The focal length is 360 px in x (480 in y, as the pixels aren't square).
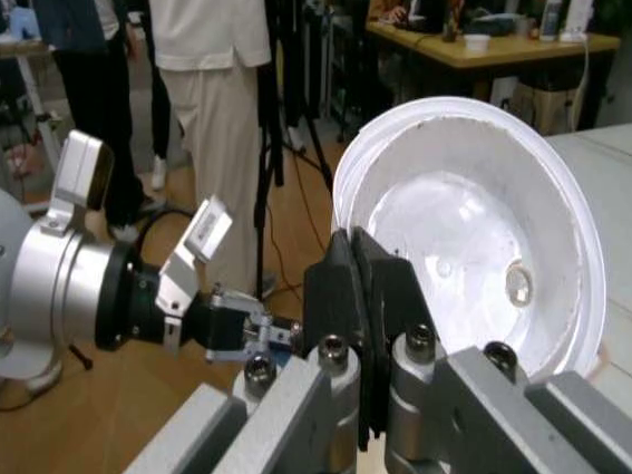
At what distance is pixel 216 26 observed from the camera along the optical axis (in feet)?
3.08

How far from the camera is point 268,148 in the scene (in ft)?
4.36

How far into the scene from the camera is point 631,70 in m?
2.40

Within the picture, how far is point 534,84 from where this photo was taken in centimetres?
216.1

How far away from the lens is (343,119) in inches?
111.44

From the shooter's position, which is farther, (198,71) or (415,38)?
(415,38)

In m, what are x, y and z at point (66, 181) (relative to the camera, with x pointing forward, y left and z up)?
(0.226, 0.159, 0.027)

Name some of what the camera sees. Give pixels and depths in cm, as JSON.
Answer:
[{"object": "white round plastic lid", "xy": [473, 234], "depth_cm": 16.1}]

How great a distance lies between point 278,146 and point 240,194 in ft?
0.80

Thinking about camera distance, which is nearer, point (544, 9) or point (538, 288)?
point (538, 288)

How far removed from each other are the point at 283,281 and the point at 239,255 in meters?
0.50

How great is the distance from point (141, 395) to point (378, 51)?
73.06 inches

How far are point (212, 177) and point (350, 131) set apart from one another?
1974 millimetres

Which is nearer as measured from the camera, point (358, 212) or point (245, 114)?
point (358, 212)

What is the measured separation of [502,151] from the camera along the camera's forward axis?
15.5 cm

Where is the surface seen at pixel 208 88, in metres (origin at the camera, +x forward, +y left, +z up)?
(0.977, 0.290, 0.300)

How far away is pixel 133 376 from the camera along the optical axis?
4.407ft

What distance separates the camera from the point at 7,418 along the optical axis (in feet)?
4.04
